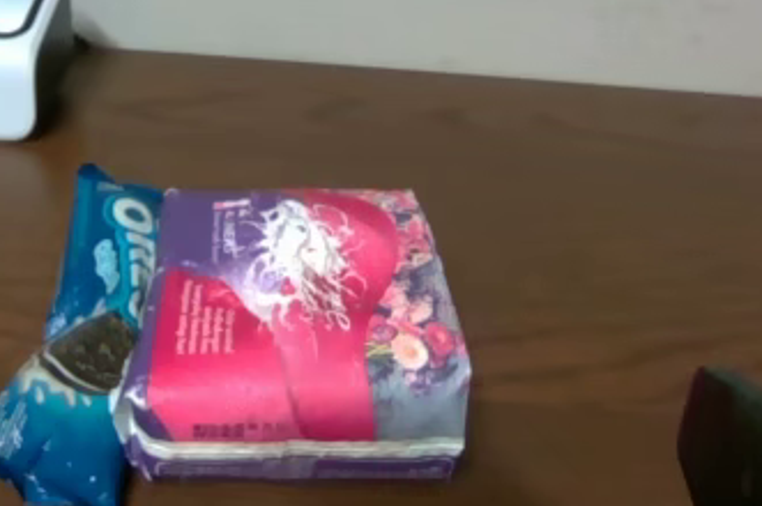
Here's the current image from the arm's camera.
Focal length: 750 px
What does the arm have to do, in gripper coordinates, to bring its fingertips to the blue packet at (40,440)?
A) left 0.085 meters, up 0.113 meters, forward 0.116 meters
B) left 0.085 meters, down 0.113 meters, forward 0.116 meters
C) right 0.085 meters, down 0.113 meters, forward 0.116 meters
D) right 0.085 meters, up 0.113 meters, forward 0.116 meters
B
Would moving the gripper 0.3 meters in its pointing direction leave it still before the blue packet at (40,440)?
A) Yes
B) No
B
